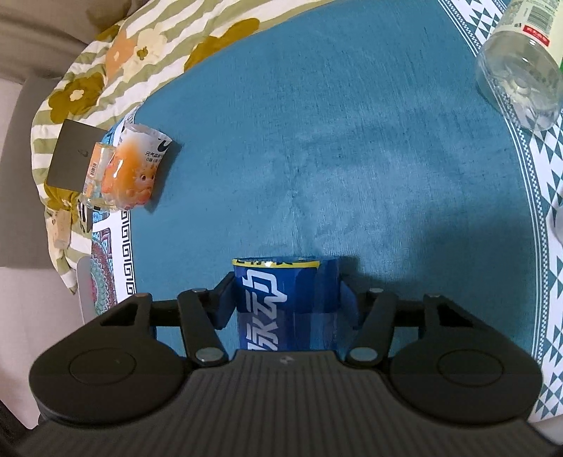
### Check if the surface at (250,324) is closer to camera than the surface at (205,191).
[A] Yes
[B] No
A

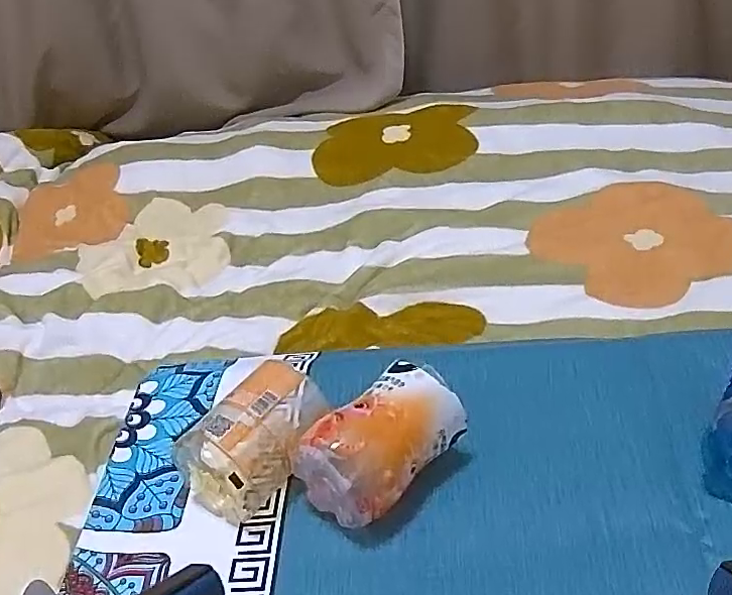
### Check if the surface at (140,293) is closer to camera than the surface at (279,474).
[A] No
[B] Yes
A

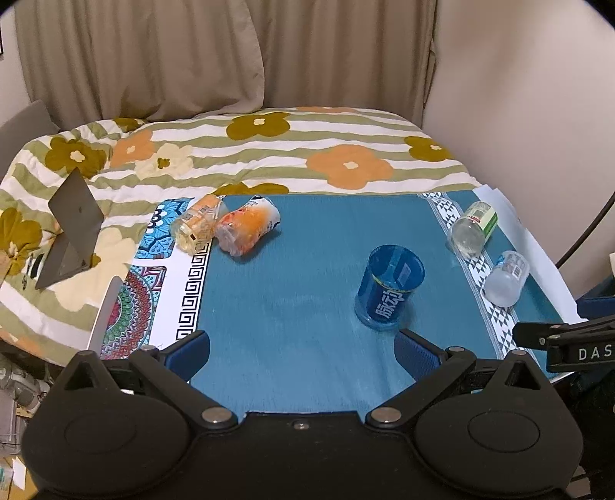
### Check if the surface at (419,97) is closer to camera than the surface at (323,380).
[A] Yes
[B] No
B

